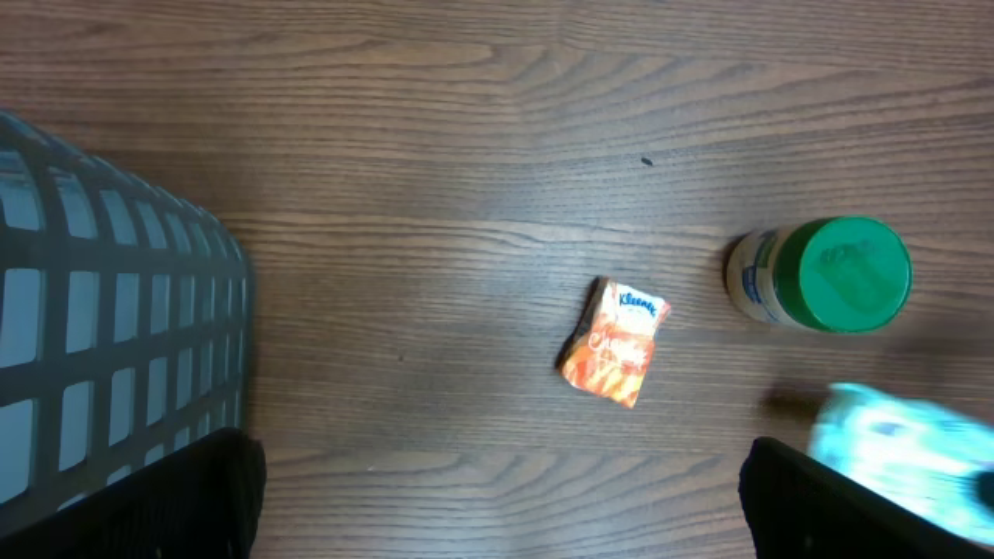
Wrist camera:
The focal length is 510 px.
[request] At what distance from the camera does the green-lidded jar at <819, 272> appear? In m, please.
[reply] 0.276 m
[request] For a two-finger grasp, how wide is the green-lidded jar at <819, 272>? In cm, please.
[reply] 6.2 cm
